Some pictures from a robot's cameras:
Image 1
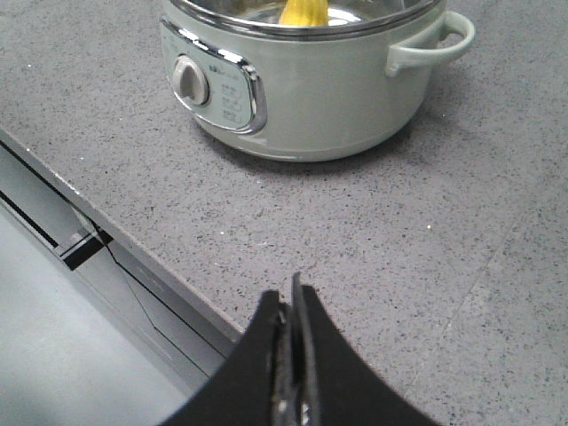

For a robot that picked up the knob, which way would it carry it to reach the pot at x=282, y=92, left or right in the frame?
Right.
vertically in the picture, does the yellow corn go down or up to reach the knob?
Down.
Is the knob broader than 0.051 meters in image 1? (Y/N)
N.
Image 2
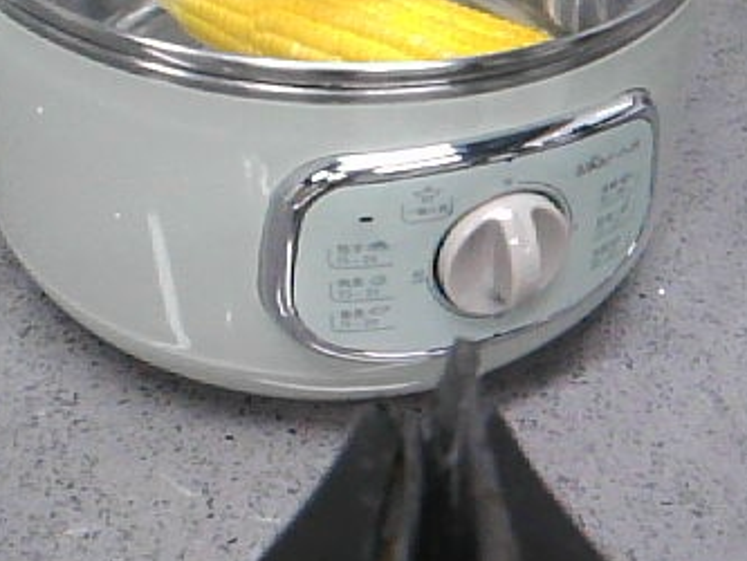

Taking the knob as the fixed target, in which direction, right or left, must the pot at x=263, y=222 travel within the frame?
Right.
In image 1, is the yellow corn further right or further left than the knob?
Right.
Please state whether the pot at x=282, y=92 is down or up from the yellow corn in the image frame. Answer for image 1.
Down.
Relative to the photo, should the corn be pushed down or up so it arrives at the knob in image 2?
Down.
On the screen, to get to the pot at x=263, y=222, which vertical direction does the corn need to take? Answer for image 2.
Down.
